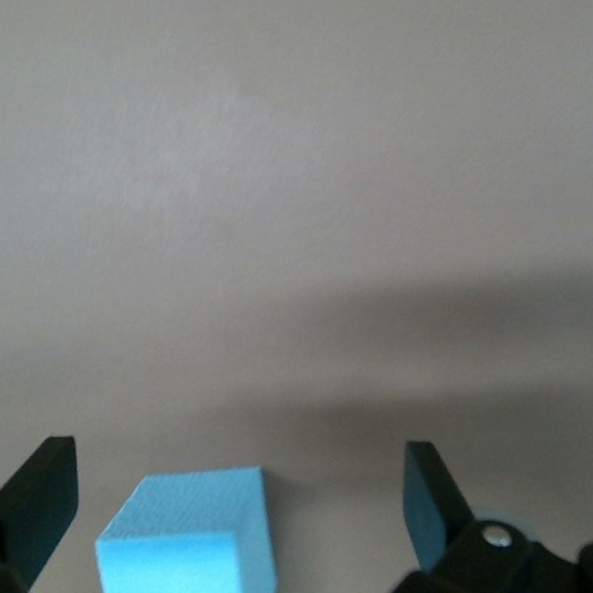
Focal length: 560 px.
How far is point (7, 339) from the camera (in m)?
0.29
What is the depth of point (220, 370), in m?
0.28
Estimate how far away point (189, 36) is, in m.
0.27
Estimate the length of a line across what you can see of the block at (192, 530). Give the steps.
Actual size ≈ 7.5 cm
Endpoints: (104, 530), (269, 530)
Apparent size = 269 - 104 = 165 px
